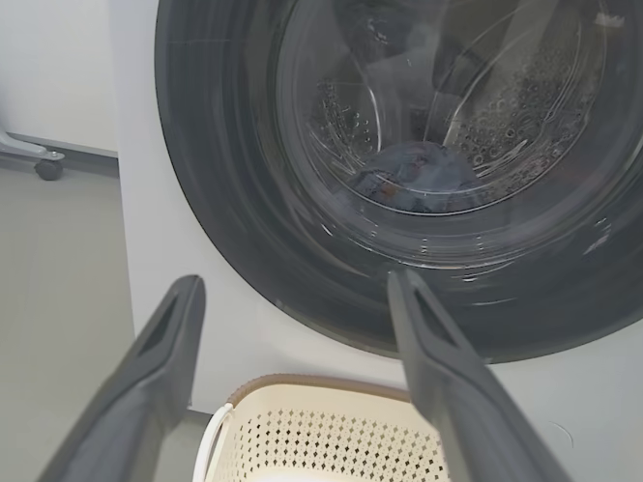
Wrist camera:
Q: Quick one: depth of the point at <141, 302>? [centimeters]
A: Depth: 48.5 centimeters.
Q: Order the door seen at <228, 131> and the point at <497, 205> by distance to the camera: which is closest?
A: The door seen at <228, 131>, I think.
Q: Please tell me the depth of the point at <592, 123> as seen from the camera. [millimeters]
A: Roughly 366 millimeters from the viewpoint.
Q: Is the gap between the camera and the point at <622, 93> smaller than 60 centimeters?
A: Yes.
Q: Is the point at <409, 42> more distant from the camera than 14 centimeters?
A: Yes.
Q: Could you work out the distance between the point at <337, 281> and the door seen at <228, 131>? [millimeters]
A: approx 159 millimeters
